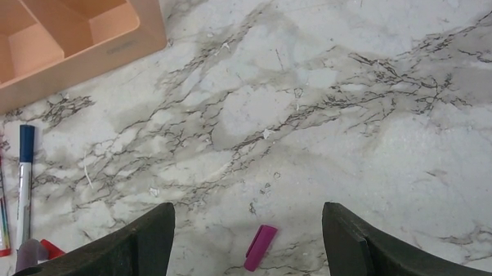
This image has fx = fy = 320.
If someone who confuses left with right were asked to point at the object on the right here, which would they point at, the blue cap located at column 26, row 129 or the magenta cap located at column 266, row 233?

the blue cap

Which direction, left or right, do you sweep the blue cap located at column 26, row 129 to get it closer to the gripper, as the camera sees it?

right

